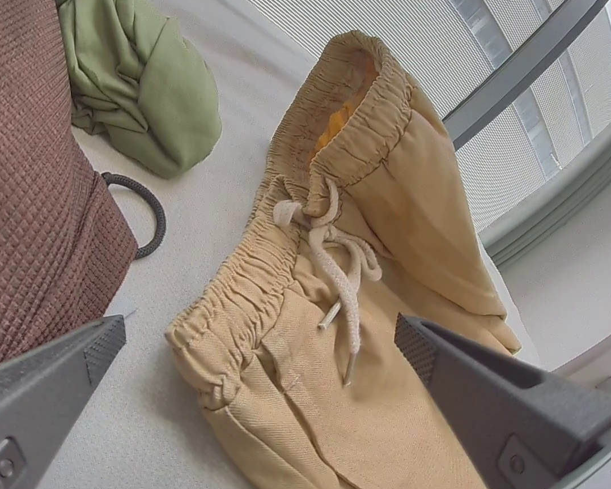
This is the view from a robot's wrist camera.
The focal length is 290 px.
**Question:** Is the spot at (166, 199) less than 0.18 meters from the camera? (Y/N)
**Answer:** Y

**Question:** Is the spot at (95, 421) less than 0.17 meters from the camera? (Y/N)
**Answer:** Y

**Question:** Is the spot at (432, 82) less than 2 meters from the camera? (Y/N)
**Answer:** Y

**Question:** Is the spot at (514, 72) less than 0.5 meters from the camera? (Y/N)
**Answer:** N

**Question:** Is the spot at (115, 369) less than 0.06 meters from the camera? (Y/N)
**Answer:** N

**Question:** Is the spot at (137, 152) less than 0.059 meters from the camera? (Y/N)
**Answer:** N

